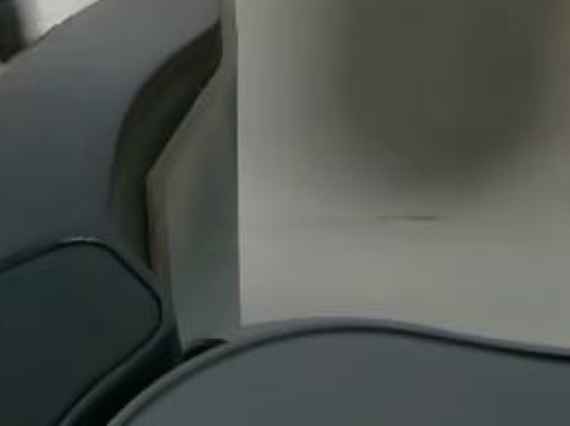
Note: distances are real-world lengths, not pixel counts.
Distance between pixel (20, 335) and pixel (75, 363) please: Approximately 0.6cm.
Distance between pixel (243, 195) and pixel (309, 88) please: Approximately 4.6cm.
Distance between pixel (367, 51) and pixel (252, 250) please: Approximately 8.6cm.
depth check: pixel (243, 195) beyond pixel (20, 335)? Yes.
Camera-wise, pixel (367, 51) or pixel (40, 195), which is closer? Pixel (40, 195).
